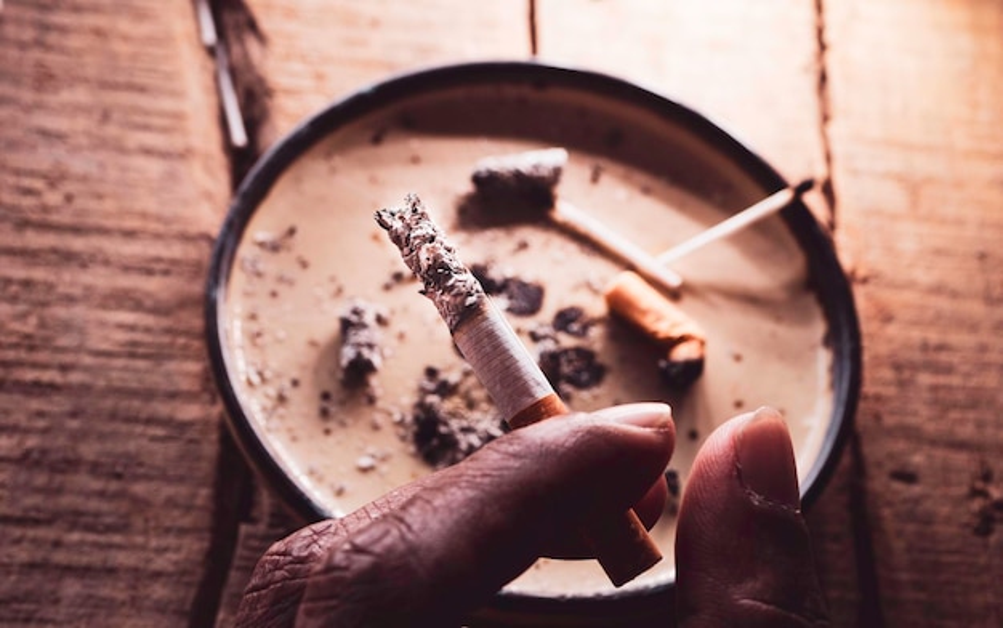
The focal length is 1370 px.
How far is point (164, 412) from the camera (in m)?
0.240
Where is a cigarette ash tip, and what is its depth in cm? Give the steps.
Pixel: (431, 260)
Edges: (396, 207), (468, 313)
Apparent size = sqrt((468 - 396)^2 + (313 - 207)^2) = 128 px
True size ≈ 1.7 cm
Distance from the camera = focal length * true size / apparent size = 1370 * 1.7 / 128 = 18.2 cm
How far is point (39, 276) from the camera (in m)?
0.247
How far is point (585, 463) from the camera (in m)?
0.168
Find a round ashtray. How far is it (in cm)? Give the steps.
Pixel: (534, 279)
Edges: (207, 293), (851, 303)
Apparent size = sqrt((851 - 207)^2 + (303 - 293)^2) = 644 px
True size ≈ 11.2 cm
Distance from the camera = focal length * true size / apparent size = 1370 * 11.2 / 644 = 23.8 cm
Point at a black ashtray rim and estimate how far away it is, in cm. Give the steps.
Pixel: (595, 85)
Edges: (225, 220), (859, 378)
Apparent size = sqrt((859 - 225)^2 + (378 - 220)^2) = 653 px
True size ≈ 11.2 cm
Distance from the camera = focal length * true size / apparent size = 1370 * 11.2 / 653 = 23.5 cm
